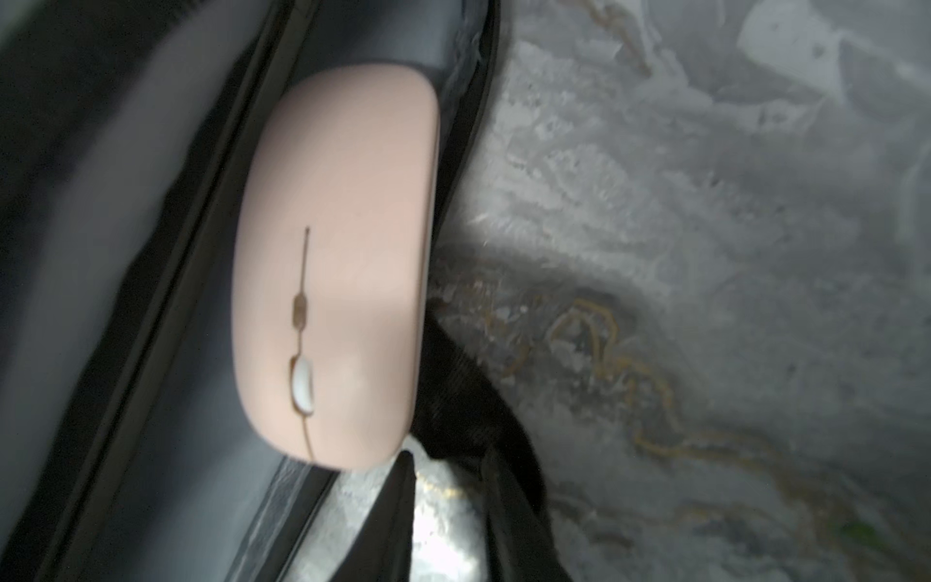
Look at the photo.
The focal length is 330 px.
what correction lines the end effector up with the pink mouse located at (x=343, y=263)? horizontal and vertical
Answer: Left: 2.7 cm, up: 5.9 cm
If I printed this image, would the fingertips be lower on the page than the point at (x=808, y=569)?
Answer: No
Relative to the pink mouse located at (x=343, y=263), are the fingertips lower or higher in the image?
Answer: Lower
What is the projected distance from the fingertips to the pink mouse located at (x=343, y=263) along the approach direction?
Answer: ~0.7 cm
